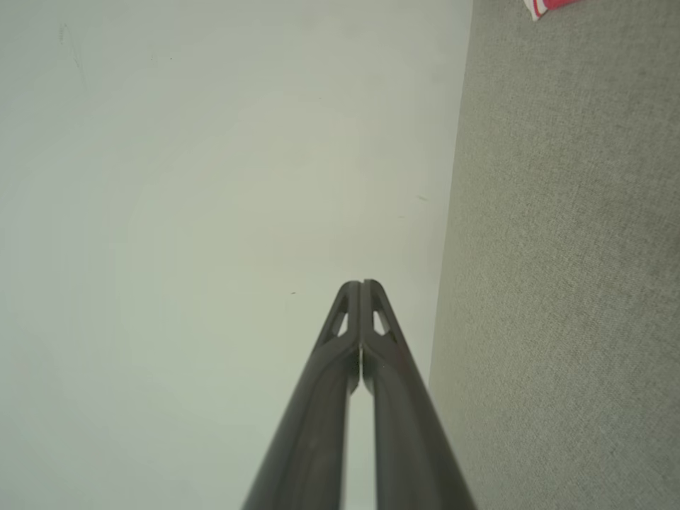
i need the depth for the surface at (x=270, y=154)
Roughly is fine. 58 cm
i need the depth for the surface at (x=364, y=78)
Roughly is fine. 52 cm
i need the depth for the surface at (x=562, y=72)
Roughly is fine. 19 cm
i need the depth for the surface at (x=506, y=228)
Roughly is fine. 26 cm
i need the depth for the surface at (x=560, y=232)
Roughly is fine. 19 cm
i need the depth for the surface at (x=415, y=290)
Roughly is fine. 66 cm
